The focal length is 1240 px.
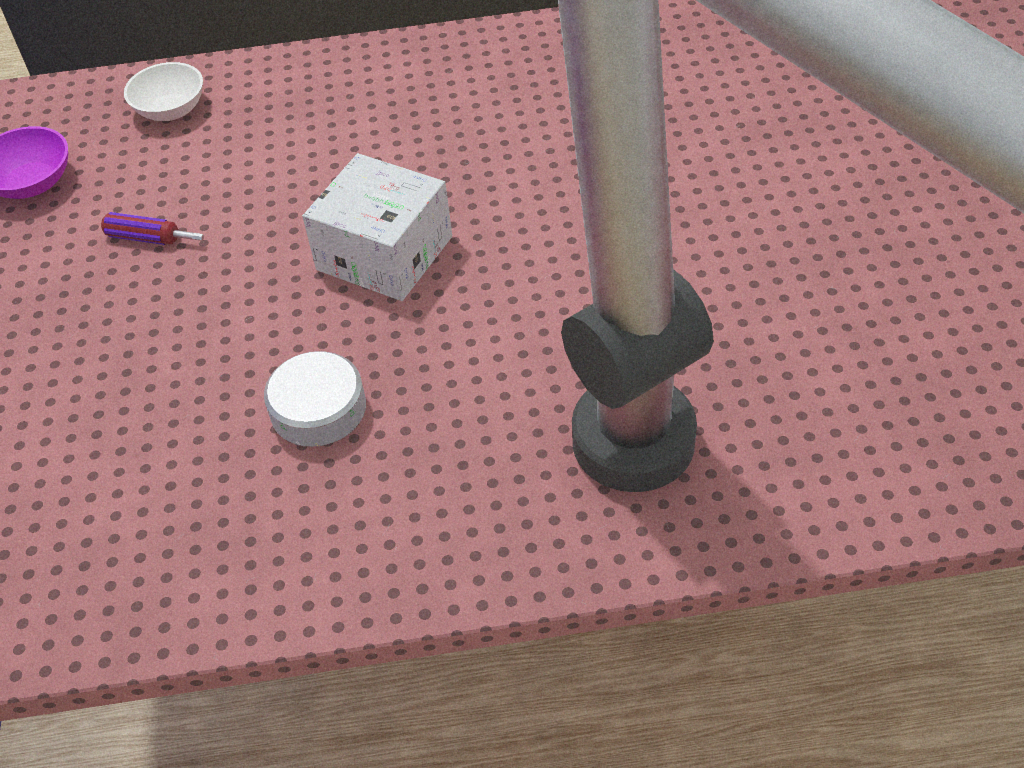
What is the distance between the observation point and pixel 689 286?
928mm

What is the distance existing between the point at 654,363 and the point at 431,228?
347mm

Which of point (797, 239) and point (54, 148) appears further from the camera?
point (54, 148)

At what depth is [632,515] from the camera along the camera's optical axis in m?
1.013

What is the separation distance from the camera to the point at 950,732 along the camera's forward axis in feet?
5.709

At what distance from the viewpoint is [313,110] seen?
1.366 metres

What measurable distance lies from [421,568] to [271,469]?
0.168 metres

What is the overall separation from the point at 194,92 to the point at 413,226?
396 millimetres

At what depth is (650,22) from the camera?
2.445ft

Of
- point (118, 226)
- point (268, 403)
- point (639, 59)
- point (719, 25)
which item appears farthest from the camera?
point (719, 25)

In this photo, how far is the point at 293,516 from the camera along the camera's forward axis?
103.1 centimetres

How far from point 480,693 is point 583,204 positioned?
113.0 centimetres

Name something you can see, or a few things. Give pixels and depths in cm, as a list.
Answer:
- can (315, 399): 106.3 cm
- screwdriver (144, 229): 123.1 cm

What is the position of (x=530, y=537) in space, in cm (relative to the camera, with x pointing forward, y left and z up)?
(100.5, -1.5, -12.4)

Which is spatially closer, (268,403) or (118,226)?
(268,403)

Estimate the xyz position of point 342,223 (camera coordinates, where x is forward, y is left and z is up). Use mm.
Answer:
(1143, 156, 148)

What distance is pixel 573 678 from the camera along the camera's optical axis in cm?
182.4

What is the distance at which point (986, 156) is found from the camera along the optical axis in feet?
1.958
